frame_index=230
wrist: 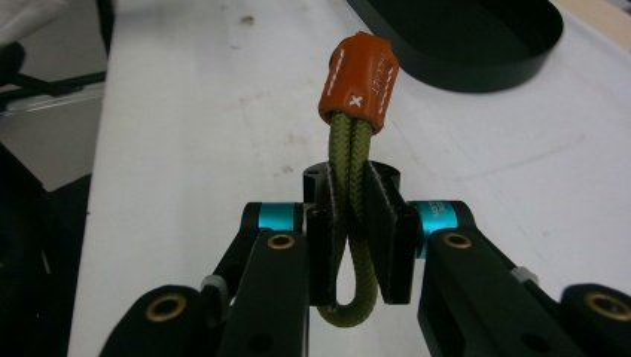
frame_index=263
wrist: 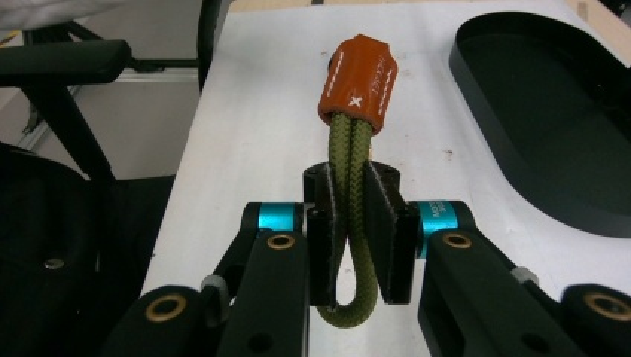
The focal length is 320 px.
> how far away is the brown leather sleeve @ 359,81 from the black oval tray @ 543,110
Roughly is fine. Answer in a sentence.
That's roughly 33 centimetres.
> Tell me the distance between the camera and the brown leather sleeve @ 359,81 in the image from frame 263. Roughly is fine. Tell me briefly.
Somewhere near 10 centimetres.
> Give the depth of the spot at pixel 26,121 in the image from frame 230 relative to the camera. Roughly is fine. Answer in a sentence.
I'd say 140 centimetres.
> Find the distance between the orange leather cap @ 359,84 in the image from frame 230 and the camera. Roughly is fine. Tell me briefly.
About 10 centimetres.
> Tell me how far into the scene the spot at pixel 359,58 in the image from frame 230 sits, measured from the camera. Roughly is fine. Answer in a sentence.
It's roughly 10 centimetres from the lens.
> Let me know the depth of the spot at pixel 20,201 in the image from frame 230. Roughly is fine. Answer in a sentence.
The spot at pixel 20,201 in the image from frame 230 sits about 41 centimetres away.
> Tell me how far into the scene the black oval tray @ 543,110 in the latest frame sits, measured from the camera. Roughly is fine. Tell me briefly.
34 centimetres, roughly.
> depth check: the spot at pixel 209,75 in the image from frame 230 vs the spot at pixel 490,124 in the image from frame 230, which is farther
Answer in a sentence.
The spot at pixel 209,75 in the image from frame 230 is further away.
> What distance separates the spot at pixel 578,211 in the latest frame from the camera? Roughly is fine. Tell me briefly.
Somewhere near 24 centimetres.
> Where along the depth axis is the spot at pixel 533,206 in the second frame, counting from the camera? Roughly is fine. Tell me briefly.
Around 27 centimetres.
